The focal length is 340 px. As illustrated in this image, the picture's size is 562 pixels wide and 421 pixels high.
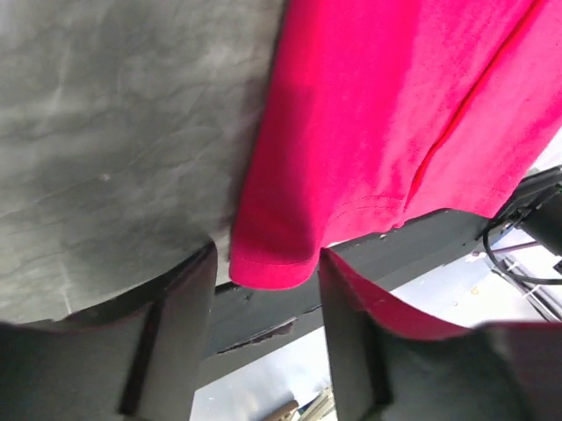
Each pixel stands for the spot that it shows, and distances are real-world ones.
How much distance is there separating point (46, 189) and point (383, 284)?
0.297 m

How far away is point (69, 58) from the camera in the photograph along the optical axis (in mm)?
73

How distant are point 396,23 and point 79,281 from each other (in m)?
0.138

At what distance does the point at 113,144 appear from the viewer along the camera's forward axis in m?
0.092

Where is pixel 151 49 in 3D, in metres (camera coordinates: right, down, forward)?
(-0.030, -0.039, 0.080)

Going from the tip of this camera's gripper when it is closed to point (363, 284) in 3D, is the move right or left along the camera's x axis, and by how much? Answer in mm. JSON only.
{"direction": "right", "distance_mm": 30}

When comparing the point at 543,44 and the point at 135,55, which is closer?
the point at 135,55

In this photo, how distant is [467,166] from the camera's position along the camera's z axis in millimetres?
209

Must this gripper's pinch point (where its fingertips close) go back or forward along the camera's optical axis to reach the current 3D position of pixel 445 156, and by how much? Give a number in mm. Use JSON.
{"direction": "forward", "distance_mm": 36}

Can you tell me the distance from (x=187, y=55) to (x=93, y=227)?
0.061m

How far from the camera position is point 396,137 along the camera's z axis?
151 millimetres

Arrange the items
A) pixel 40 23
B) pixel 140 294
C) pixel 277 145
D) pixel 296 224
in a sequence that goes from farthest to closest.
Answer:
pixel 296 224 > pixel 277 145 > pixel 140 294 > pixel 40 23

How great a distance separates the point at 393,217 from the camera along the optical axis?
19.4 centimetres

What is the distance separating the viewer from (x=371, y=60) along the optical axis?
116 millimetres

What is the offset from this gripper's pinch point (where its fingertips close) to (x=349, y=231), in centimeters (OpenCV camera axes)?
(4.3, -0.7, 3.4)

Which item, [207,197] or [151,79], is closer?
[151,79]

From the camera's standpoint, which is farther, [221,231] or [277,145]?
[221,231]

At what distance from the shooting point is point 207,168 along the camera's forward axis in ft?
0.380

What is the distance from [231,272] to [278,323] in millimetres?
98

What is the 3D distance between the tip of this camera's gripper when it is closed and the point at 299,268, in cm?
1.6

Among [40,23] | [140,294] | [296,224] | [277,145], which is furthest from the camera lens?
[296,224]

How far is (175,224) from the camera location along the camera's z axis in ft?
0.416

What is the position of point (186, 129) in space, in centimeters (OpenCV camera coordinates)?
(-2.7, -2.4, 10.1)

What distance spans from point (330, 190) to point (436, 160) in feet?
0.247

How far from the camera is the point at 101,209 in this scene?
104mm

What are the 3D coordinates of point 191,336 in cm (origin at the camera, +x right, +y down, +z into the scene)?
(-2.8, 3.9, 10.8)

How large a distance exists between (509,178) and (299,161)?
0.192 m
